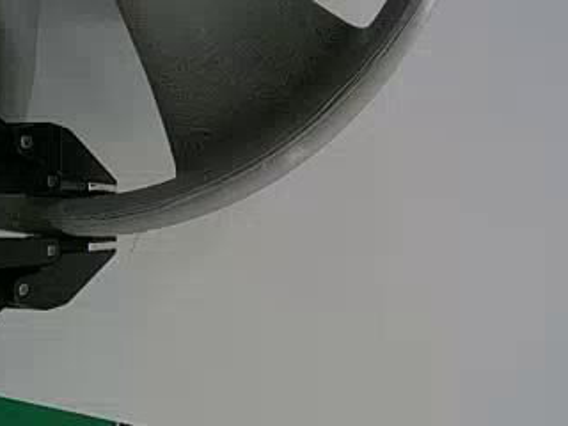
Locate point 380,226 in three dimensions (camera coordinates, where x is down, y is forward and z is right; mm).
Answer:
(9, 244, 61)

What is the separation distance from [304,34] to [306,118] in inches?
1.69

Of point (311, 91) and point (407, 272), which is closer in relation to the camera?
point (311, 91)

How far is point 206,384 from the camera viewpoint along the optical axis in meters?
0.253

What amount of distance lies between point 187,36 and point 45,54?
0.489 ft

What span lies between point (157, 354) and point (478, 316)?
21.2cm

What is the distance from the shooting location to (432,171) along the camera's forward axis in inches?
9.49

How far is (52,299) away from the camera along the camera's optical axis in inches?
4.71

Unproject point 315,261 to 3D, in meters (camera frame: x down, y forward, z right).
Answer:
(0.031, 0.246, 0.020)

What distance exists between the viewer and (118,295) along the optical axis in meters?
0.246

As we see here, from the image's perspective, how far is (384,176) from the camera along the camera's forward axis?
0.241m

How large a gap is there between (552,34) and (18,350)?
15.51 inches

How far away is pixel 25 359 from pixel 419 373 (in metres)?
0.264

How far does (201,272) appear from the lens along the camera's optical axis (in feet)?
0.805

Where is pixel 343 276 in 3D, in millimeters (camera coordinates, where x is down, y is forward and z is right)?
(41, 247, 38)

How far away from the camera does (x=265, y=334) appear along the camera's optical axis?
25.0 centimetres

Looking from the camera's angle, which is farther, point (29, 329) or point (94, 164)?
point (29, 329)

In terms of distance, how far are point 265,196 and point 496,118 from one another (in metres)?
0.149

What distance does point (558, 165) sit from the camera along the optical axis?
0.794 ft

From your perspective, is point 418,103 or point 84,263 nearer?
point 84,263

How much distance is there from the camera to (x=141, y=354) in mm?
250
